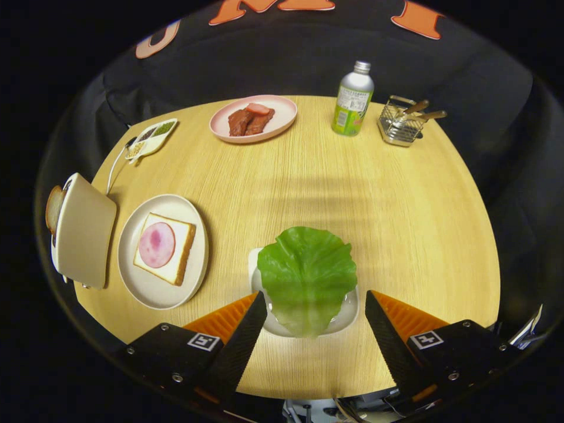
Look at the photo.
### Camera-wise, the small white tray at (x=349, y=312) or the green-labelled bottle at (x=353, y=100), which is closer?
(A) the green-labelled bottle
(B) the small white tray
B

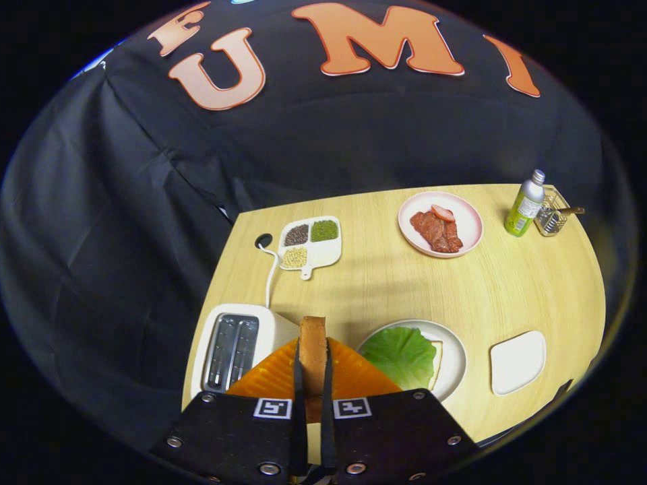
### Camera-wise, the bread slice at (x=314, y=353) or the white plate at (x=454, y=360), which is closer?
(A) the white plate
(B) the bread slice
B

